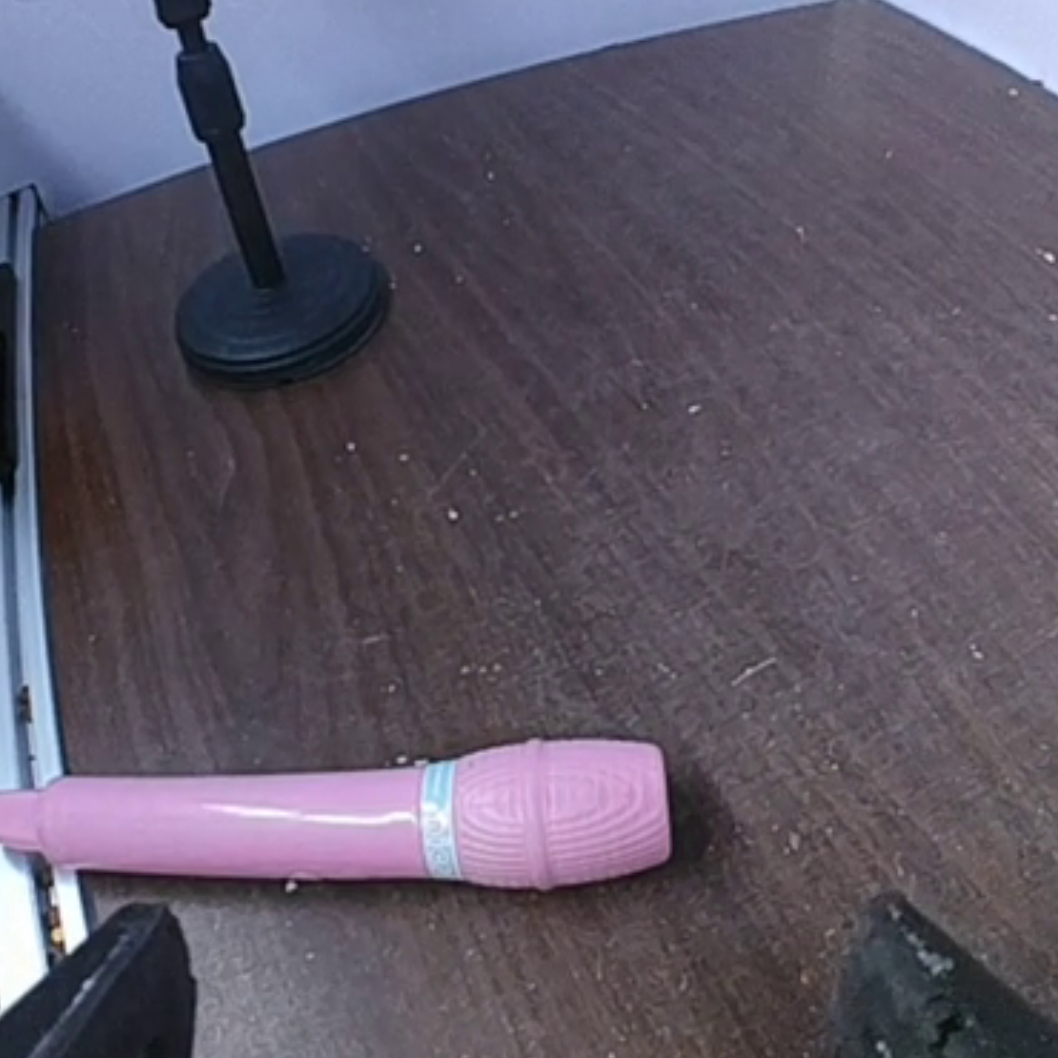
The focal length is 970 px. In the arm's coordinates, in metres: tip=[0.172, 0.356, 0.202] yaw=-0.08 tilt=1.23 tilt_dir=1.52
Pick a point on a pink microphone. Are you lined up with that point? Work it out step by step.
Pink microphone: at (541, 816)
Where the gripper would land if lowered vertically: below the picture
Offset right in the picture ≈ -0.007 m
Offset up in the picture ≈ 0.084 m
Picture right, in the arm's axes = (cos(yaw), sin(yaw)) = (cos(-0.08), sin(-0.08)) = (0.997, -0.080)
Picture up, in the arm's axes = (-sin(yaw), cos(yaw)) = (0.080, 0.997)
Move = offset right × picture right + offset up × picture up = -0.007 × (0.997, -0.080) + 0.084 × (0.080, 0.997) = (0.000, 0.084) m
Goal = tip + move = (0.172, 0.356) + (0.000, 0.084) = (0.172, 0.440) m
Length of the move = √(0.000² + 0.084²) = 0.084 m
Lined up (within 0.02 m)? 0.084 ≥ 0.02, so no
